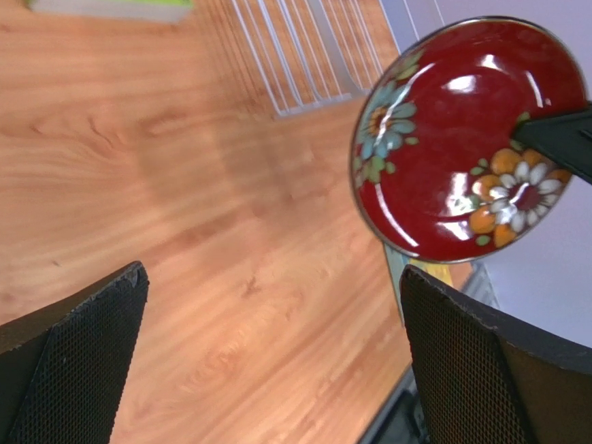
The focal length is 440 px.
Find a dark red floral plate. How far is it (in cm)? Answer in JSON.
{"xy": [456, 189], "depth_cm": 29.2}
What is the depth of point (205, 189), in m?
0.381
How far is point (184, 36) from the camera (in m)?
0.398
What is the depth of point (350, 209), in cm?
54.0
